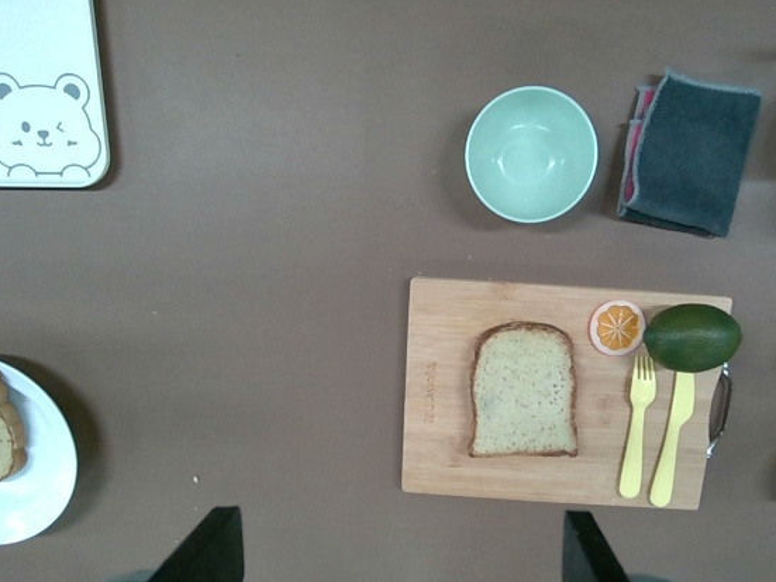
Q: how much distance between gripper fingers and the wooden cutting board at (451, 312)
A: Around 0.409 m, I'd say.
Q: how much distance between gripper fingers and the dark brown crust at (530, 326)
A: Around 0.402 m, I'd say.
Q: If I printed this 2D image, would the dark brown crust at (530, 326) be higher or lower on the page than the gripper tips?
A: The dark brown crust at (530, 326) is higher in the 2D image.
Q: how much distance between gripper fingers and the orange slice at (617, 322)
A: Around 0.439 m, I'd say.
